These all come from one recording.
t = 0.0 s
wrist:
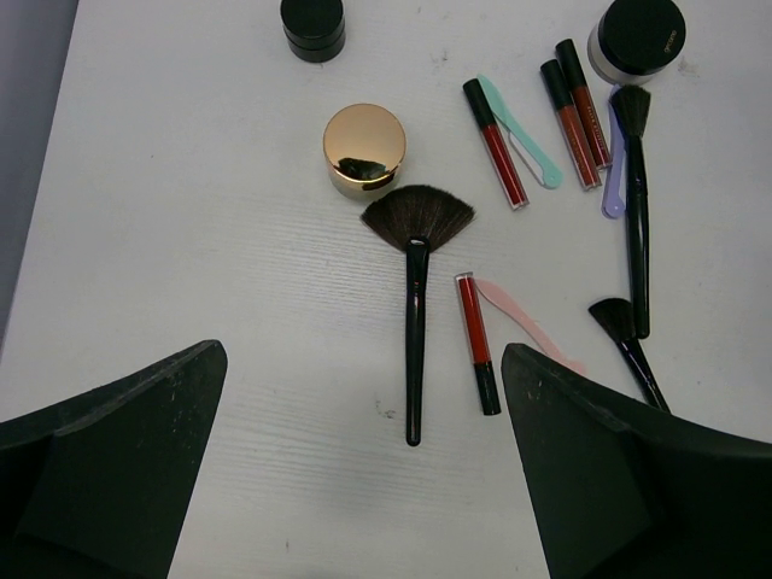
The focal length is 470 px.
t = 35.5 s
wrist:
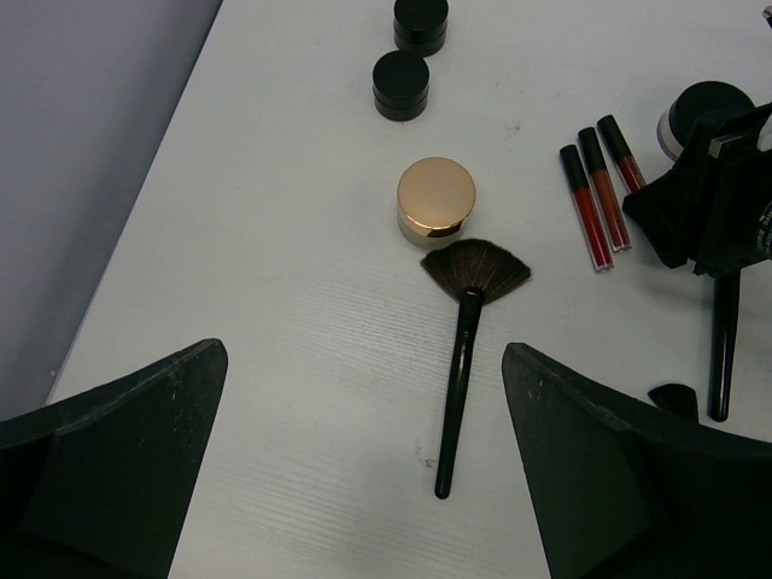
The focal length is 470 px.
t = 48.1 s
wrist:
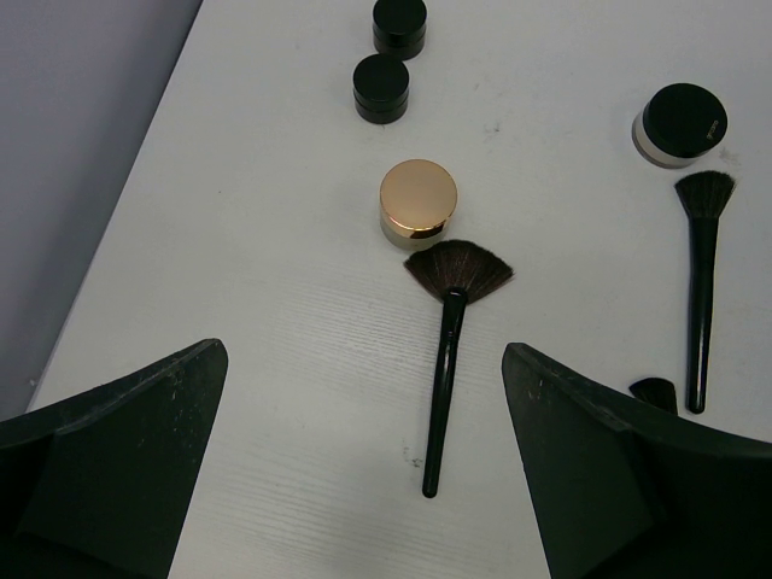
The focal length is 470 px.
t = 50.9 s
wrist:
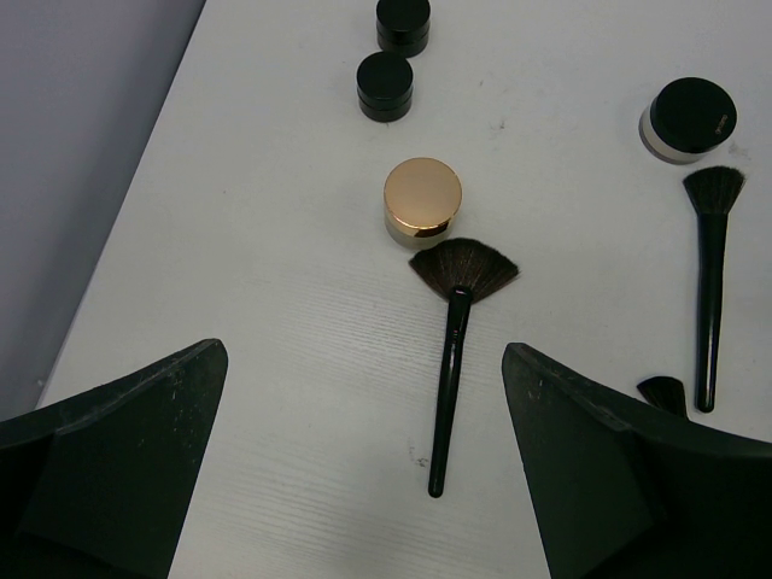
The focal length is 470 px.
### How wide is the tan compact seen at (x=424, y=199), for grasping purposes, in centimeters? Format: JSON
{"answer_cm": 5.3}

